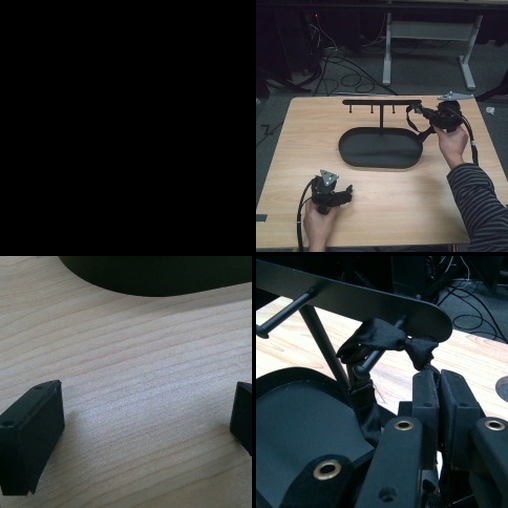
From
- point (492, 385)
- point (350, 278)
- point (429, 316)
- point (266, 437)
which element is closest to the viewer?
point (429, 316)

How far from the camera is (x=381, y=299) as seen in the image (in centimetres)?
12.0

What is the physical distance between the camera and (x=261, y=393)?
35.8cm

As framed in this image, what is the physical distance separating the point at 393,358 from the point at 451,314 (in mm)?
1263

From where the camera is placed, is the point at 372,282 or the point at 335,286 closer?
the point at 335,286

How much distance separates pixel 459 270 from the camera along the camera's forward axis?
1608mm

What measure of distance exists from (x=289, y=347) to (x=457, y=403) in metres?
0.41

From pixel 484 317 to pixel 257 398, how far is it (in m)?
1.40

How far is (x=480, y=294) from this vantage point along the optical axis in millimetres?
1558

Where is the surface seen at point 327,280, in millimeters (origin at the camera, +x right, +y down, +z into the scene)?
(-30, -57, 134)

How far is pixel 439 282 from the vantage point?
1541 mm

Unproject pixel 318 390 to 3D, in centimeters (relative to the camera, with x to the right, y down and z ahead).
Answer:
(-8.9, 1.1, 34.6)

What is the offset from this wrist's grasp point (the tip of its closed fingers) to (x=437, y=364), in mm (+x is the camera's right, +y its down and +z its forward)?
(57, -33, 227)

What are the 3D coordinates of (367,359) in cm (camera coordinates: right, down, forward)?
(-0.6, -1.0, 9.9)

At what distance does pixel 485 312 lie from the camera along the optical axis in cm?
142.0

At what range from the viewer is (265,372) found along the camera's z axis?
1.328 ft

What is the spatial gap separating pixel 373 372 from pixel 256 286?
19.5cm

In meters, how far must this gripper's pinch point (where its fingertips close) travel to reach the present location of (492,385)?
0.22

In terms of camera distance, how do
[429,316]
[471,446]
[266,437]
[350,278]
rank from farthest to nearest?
[350,278]
[266,437]
[429,316]
[471,446]

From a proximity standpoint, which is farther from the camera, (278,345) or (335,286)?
(278,345)

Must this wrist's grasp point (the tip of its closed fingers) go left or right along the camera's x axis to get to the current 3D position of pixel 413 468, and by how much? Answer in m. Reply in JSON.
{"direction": "left", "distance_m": 0.019}

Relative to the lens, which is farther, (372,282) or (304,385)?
(372,282)

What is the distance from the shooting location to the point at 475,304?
4.885 ft

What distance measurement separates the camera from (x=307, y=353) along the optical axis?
0.42m

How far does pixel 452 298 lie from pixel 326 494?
173.5 centimetres

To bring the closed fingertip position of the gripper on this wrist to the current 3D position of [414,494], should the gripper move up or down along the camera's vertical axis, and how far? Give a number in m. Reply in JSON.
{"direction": "down", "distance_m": 0.017}

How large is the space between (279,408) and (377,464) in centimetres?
31.5
